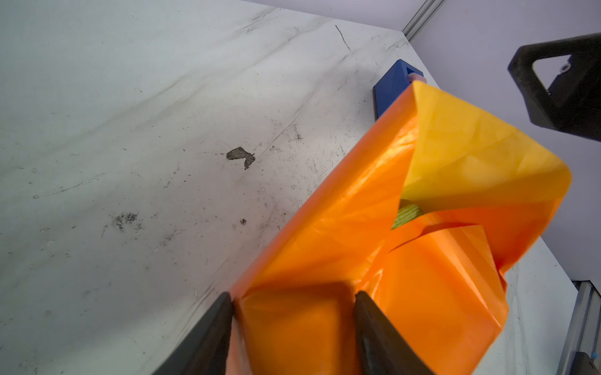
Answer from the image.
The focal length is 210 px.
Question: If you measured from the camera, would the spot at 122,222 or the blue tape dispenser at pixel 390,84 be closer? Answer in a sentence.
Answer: In this photo, of the spot at 122,222 and the blue tape dispenser at pixel 390,84, the one closer to the camera is the spot at 122,222.

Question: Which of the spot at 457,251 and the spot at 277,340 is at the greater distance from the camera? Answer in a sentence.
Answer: Comparing how far the spot at 457,251 and the spot at 277,340 are from the camera, the farther is the spot at 457,251.

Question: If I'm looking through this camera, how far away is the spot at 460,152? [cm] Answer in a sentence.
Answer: The range from the camera to the spot at 460,152 is 9.2 cm.

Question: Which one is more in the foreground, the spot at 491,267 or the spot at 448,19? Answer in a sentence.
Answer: In the comparison between the spot at 491,267 and the spot at 448,19, the closer to the camera is the spot at 491,267.

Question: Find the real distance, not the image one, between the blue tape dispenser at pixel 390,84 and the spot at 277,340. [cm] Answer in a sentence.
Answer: The segment joining the blue tape dispenser at pixel 390,84 and the spot at 277,340 has a length of 41.2 cm.

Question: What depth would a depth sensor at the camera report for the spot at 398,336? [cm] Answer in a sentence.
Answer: The spot at 398,336 sits 6.8 cm from the camera.

